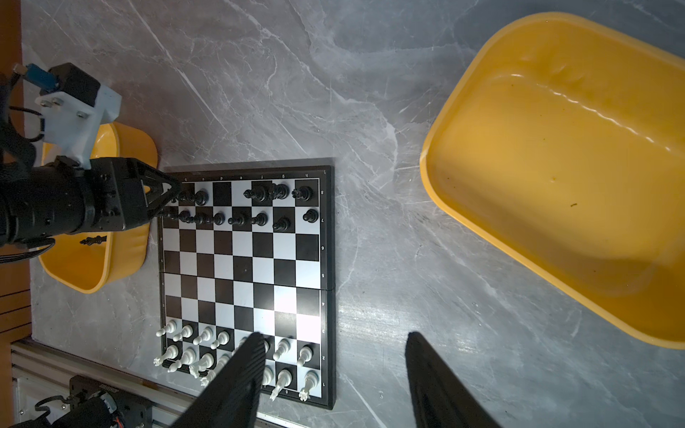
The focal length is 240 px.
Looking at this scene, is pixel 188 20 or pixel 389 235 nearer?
pixel 389 235

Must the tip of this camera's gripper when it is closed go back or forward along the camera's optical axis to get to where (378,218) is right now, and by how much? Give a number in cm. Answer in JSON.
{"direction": "forward", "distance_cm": 19.6}

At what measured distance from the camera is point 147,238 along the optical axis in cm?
39.2

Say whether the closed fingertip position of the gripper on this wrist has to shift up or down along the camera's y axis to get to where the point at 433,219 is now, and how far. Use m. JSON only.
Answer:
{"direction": "up", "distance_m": 0.037}

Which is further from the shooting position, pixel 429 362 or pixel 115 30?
pixel 115 30

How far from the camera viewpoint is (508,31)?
19.1 centimetres

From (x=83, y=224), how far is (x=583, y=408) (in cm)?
51.1

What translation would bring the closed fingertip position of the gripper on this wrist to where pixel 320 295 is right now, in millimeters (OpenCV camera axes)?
(-17, 52, 204)

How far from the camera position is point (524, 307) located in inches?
9.86

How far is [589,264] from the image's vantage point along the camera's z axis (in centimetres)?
23.1

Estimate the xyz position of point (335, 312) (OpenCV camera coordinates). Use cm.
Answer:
(0.0, 12.6, 30.8)

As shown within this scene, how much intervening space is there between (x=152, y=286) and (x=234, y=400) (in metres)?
0.43

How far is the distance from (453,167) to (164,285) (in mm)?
435

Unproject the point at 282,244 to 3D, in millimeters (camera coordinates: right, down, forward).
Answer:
(-67, 45, 310)

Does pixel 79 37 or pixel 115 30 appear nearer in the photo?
pixel 115 30

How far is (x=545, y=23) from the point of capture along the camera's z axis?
7.36 inches

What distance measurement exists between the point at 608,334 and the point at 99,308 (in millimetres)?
729

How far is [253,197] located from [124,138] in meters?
0.21

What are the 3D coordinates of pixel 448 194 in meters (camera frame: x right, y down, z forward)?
(0.122, -0.012, 0.260)

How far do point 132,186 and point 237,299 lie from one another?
7.05 inches

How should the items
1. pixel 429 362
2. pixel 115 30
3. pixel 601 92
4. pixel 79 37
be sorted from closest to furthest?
pixel 429 362
pixel 601 92
pixel 115 30
pixel 79 37

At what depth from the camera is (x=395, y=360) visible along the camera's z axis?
29.0cm

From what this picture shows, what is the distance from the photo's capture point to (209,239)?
34.2cm

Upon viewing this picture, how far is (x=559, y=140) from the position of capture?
23.4cm

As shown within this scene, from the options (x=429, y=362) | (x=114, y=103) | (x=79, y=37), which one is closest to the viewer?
(x=429, y=362)

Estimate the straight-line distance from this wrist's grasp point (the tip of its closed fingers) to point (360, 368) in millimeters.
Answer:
254

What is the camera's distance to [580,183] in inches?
9.08
